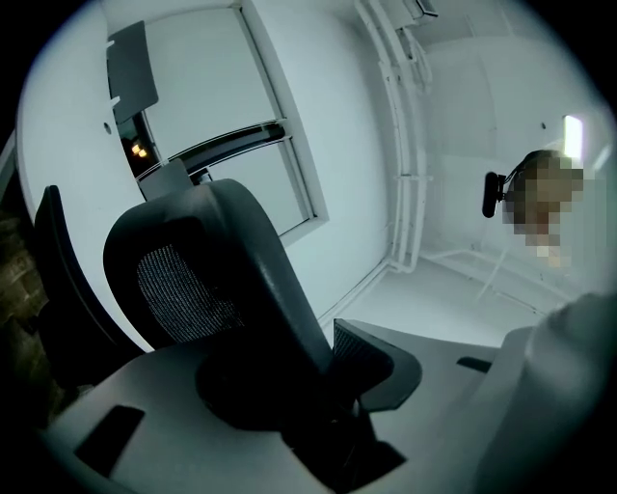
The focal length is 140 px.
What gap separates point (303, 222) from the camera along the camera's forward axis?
127.1 centimetres

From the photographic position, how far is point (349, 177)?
1165mm

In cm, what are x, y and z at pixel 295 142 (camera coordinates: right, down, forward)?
(-8.9, -78.1, 92.6)

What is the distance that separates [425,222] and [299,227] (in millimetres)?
2104

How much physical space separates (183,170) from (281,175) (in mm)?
672

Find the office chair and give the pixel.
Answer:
(254,260)

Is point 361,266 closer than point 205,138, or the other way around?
point 205,138

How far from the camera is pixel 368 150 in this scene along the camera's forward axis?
1202 millimetres

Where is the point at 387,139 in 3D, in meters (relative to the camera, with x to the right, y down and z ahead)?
(0.894, -1.236, 1.295)

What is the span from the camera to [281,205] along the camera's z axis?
1113mm

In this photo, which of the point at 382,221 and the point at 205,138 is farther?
the point at 382,221

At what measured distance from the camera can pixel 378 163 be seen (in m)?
1.34

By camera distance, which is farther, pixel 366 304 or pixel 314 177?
pixel 366 304

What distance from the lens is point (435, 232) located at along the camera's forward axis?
188.5 cm

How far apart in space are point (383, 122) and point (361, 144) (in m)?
0.56

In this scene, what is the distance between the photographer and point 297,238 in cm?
108.7

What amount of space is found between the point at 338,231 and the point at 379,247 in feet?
2.97

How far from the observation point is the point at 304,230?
1164 millimetres
